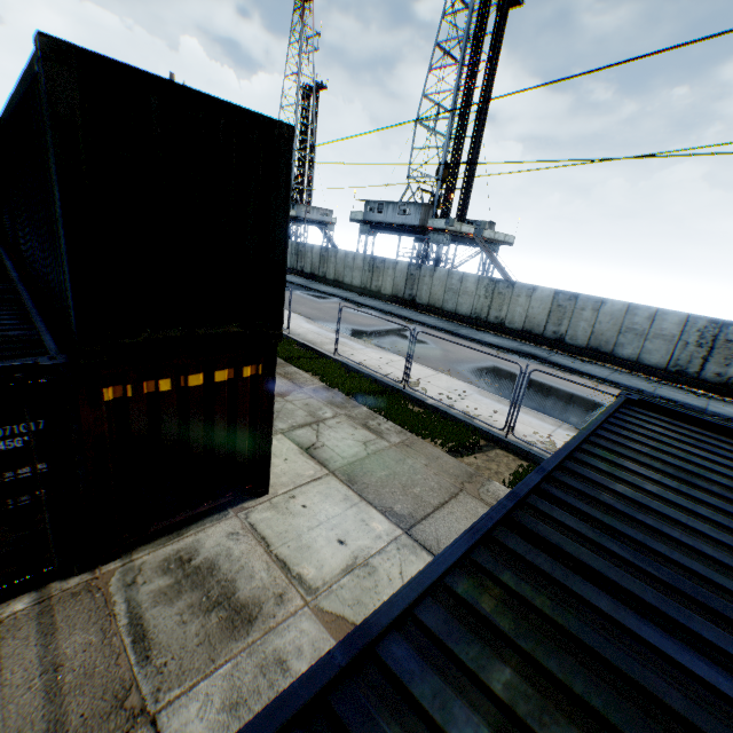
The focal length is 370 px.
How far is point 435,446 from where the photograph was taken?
9.72 meters

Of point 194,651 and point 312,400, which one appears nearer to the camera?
point 194,651

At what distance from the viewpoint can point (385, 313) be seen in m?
26.5

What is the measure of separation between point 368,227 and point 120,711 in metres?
37.9

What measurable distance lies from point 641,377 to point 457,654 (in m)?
21.5

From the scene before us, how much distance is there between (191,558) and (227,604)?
98cm

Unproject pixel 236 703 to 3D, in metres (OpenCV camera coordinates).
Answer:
(-1.36, 3.53, 3.83)

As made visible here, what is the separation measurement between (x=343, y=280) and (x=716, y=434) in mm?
30916

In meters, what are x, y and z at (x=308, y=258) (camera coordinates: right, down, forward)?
(-5.81, -10.87, 36.81)

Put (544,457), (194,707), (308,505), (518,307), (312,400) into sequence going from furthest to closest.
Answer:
1. (518,307)
2. (312,400)
3. (544,457)
4. (308,505)
5. (194,707)

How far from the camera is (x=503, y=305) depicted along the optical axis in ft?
77.0

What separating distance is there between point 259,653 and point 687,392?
20.8m

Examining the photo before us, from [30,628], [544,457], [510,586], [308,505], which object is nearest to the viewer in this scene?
[510,586]

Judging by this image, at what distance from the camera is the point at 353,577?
543 cm

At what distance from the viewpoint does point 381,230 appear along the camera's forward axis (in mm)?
35844

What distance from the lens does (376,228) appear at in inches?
1469

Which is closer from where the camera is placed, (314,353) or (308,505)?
(308,505)

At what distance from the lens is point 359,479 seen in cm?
766

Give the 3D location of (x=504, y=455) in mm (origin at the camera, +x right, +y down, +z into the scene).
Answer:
(3671, 2361, 9750)

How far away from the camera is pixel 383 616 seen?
180 cm

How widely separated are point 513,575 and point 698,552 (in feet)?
5.27

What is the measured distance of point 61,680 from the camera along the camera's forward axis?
382 centimetres
